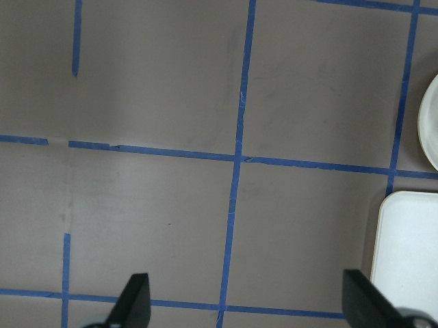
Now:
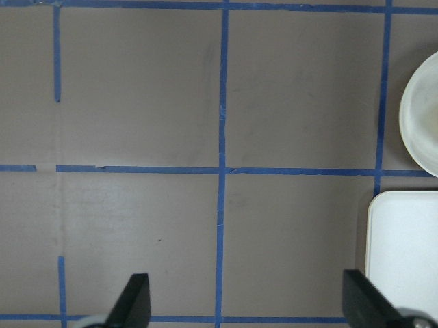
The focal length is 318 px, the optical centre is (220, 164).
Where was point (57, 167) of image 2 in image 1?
[70, 142]
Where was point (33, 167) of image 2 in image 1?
[45, 140]
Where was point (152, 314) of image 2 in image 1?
[156, 299]
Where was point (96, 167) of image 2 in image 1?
[110, 145]
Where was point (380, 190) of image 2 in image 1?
[393, 190]
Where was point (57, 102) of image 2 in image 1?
[75, 75]
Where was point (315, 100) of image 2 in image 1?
[336, 95]
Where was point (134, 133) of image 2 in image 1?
[151, 114]
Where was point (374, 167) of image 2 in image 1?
[388, 166]
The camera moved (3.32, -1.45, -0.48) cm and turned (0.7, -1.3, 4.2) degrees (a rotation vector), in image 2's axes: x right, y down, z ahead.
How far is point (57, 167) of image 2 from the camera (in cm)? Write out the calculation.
Match in image 1: (70, 142)
Lens distortion: small
With the camera's turn undone = (70, 142) rotated by (-0.7, 1.3, -4.2) degrees = (78, 157)
Shift in x = 78 - 57 = 21 px
Pixels from centre = 78 - 220 = -142 px
Depth = (focal length · move right - pixels from centre · move ahead) / shift = (318 · 3.32 - (-142) · (-0.48)) / 21 = (1055.76 - 68.16) / 21 = 987.6 / 21 = 47.0 cm
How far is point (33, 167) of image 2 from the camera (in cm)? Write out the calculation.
Match in image 1: (45, 140)
Lens distortion: small
With the camera's turn undone = (45, 140) rotated by (-0.7, 1.3, -4.2) degrees = (53, 157)
Shift in x = 53 - 33 = 20 px
Pixels from centre = 53 - 220 = -167 px
Depth = (focal length · move right - pixels from centre · move ahead) / shift = (318 · 3.32 - (-167) · (-0.48)) / 20 = (1055.76 - 80.16) / 20 = 975.6 / 20 = 48.8 cm
